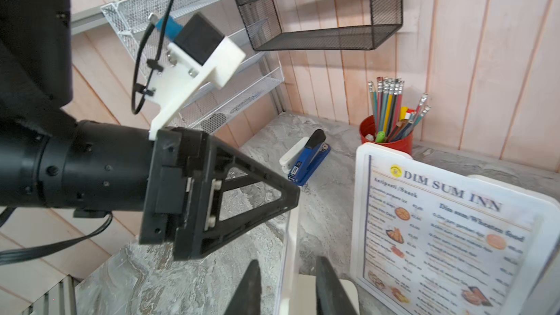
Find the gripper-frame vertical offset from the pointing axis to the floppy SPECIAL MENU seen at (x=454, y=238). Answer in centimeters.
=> down 9.3
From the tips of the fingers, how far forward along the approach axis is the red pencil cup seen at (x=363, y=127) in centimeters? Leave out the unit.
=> 37.2
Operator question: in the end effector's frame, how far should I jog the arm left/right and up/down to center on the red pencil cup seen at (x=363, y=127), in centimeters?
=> right 14.7; down 9.9
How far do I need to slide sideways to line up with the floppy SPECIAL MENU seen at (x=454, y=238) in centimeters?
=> right 16.1
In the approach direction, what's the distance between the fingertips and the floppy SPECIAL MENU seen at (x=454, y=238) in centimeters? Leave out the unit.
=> 10.1
